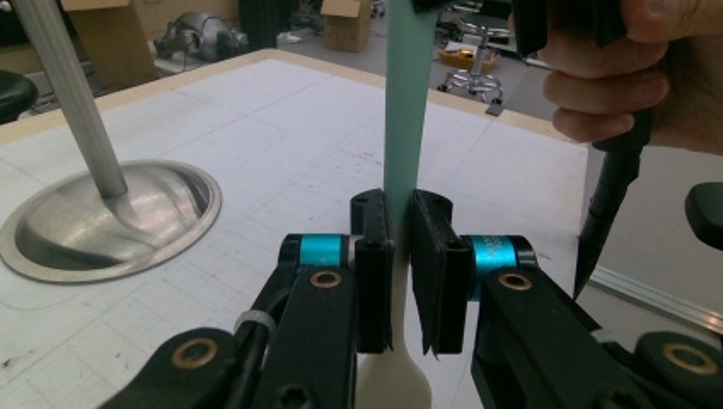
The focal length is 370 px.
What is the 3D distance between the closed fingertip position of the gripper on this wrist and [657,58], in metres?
0.122

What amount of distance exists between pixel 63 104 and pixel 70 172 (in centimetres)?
12.4

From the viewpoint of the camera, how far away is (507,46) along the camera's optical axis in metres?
3.075

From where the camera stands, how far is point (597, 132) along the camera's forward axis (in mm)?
166

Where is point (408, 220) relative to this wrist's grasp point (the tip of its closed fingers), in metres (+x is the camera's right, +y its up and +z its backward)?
(0.004, 0.003, 0.008)

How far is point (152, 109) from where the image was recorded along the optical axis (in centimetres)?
43.6

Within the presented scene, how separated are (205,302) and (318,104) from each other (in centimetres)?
31.8

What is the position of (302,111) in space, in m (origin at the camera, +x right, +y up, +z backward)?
(-0.074, 0.116, -0.463)

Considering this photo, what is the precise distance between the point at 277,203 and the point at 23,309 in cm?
17.3

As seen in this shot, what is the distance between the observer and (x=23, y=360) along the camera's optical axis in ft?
0.635

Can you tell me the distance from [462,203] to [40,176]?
37.1 centimetres

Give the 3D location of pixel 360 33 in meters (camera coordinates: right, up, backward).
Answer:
(-0.008, 1.301, -2.802)

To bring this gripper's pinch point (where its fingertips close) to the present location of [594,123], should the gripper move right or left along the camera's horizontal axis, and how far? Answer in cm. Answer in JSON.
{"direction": "right", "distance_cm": 9.5}

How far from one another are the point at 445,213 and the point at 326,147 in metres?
0.311

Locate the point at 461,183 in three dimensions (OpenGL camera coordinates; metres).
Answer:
(0.097, 0.021, -0.362)

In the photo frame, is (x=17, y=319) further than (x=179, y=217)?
No

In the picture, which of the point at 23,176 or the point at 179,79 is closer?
the point at 23,176

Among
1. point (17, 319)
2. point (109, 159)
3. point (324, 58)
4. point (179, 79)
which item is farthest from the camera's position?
point (324, 58)

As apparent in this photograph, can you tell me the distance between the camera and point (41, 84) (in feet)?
6.478

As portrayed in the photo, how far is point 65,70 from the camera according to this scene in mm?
220

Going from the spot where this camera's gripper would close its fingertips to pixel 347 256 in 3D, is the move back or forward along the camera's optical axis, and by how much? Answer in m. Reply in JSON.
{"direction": "back", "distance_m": 0.033}

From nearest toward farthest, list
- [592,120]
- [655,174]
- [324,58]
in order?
[592,120], [655,174], [324,58]

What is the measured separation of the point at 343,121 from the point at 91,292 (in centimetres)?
30.6

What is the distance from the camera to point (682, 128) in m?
0.171

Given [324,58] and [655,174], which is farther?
[324,58]

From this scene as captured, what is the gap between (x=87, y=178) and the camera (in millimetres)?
305

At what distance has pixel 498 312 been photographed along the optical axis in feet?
0.208
